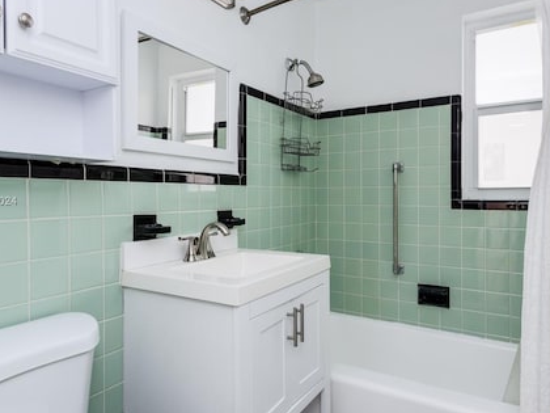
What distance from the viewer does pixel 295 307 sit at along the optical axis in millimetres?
1396

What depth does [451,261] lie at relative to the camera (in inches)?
91.7

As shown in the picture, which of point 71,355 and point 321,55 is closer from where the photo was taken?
point 71,355

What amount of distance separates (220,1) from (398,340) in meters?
2.09

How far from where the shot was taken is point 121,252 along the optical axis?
4.51 ft

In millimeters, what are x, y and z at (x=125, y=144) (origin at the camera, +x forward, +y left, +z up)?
(1383, 533, 219)

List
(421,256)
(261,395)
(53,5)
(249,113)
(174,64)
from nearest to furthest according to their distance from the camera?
(53,5) < (261,395) < (174,64) < (249,113) < (421,256)

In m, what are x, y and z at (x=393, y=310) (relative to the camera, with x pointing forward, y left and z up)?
(2.49, -0.74, -0.65)

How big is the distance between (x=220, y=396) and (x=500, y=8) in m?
2.41

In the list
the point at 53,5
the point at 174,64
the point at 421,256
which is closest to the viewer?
the point at 53,5

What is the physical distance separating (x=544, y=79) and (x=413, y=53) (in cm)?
105

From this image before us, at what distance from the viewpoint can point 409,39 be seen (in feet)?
7.93

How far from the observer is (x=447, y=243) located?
2337 millimetres

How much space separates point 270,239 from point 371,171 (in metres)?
0.83

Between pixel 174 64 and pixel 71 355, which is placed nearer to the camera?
pixel 71 355

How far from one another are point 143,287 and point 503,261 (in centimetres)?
192

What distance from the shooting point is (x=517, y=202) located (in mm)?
2144

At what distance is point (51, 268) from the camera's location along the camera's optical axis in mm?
1175

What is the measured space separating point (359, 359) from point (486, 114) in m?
1.65

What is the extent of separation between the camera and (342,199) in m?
2.64

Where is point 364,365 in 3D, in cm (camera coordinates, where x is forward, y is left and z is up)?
(244, -55, -97)

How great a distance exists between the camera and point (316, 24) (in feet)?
8.93

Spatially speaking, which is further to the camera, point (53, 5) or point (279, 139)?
point (279, 139)
